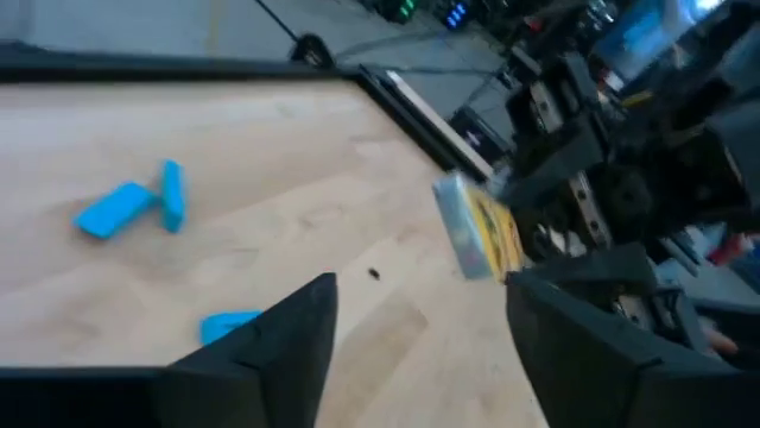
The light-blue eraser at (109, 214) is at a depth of 250 millimetres.
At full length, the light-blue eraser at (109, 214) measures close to 49 millimetres.
